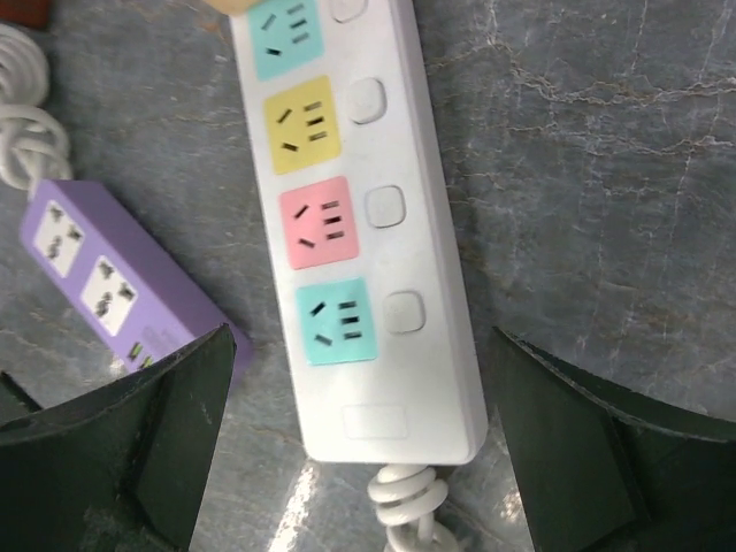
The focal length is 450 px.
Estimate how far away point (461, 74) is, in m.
0.188
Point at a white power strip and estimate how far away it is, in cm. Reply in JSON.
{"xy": [366, 261], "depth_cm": 18.0}
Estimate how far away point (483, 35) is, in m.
0.183
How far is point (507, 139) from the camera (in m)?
0.182
